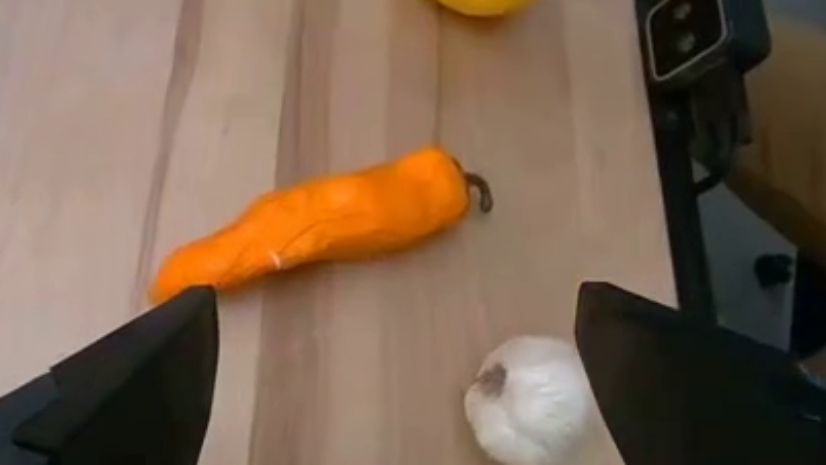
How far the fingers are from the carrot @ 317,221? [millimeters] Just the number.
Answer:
127
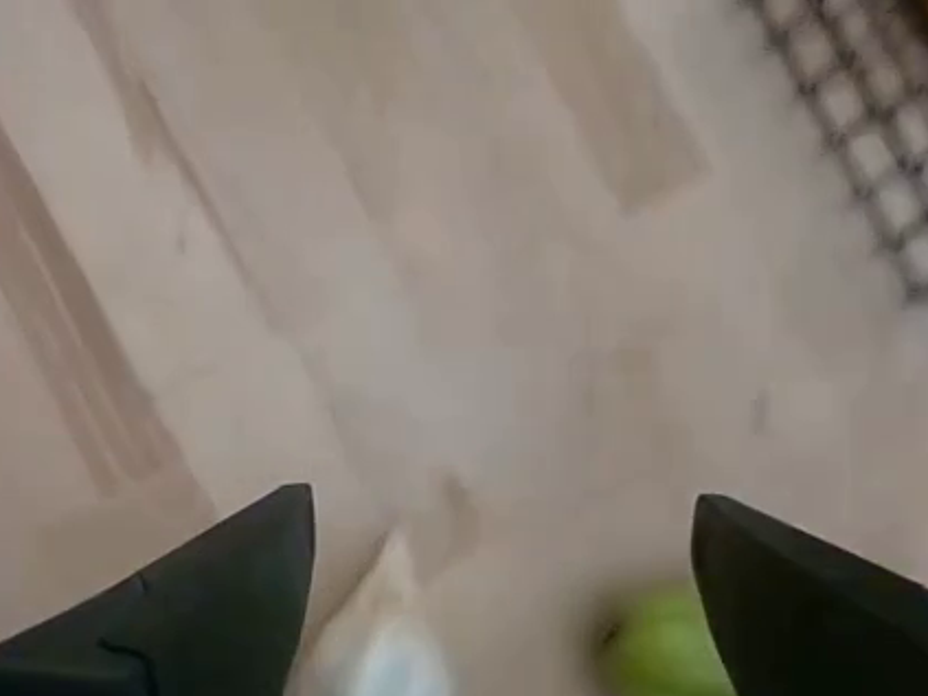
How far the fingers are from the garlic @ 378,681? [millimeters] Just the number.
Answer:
119
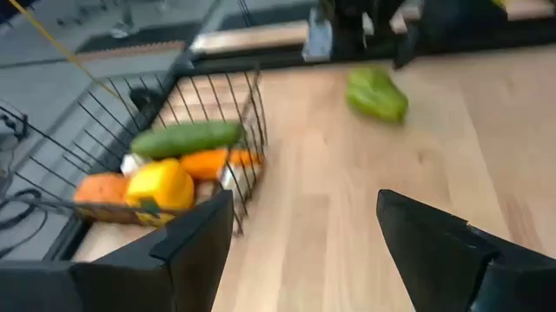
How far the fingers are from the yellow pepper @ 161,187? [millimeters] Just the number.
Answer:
281
